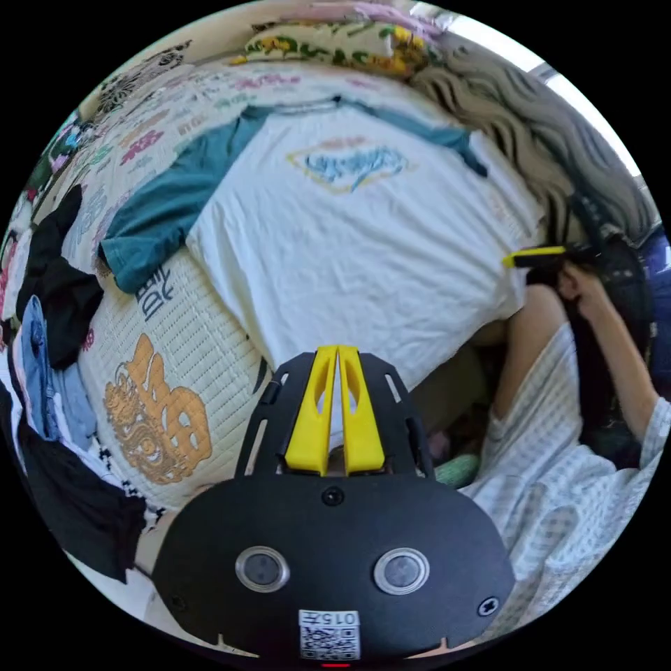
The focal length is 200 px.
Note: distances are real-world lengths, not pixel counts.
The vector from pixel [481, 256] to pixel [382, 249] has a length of 196 millimeters.
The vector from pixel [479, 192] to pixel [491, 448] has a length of 520 millimeters.
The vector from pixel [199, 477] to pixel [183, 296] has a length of 226 millimeters.
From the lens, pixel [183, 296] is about 179 millimeters away.
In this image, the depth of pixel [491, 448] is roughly 259 millimeters.
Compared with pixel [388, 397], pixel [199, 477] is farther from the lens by 93 millimeters.
